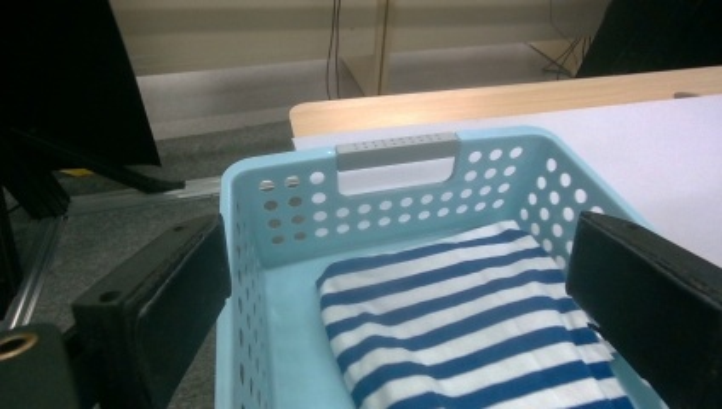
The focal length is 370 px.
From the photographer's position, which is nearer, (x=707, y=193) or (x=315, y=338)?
(x=315, y=338)

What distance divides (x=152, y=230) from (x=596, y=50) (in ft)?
5.285

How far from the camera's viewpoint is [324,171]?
224mm

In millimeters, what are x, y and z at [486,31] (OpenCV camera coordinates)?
(505, -697, 1487)

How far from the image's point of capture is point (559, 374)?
0.186 meters

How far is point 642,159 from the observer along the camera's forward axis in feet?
1.216

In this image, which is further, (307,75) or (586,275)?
(307,75)

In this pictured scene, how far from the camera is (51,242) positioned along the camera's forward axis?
3.433ft

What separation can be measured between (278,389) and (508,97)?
0.441m

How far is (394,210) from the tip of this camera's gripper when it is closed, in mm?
146

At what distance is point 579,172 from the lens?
22.1cm

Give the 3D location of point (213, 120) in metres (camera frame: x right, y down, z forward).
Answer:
(-0.589, -0.334, 1.470)

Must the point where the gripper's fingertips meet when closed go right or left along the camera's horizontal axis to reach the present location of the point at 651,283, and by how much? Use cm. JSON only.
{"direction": "right", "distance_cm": 4.4}

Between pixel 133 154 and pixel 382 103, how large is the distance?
933 millimetres

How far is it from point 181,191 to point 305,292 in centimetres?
109.2

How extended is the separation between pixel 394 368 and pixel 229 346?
0.279 ft

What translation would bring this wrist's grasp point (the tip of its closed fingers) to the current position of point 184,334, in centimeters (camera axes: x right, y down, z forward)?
(-4.3, 1.7, -4.4)

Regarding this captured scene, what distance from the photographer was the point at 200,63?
1261 millimetres

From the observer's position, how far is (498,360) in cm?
19.3

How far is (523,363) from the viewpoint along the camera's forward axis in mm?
190

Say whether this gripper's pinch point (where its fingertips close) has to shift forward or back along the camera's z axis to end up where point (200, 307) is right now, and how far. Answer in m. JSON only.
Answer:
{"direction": "back", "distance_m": 0.038}

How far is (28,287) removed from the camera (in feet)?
3.107

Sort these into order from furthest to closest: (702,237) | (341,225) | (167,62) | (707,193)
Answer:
(167,62), (707,193), (702,237), (341,225)

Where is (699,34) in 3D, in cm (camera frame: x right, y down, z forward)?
(108.5, -54.2, 118.2)

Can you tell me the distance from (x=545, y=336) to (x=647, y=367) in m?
0.140

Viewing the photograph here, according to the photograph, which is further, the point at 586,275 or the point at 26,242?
the point at 26,242

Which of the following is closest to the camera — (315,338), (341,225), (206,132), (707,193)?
(315,338)
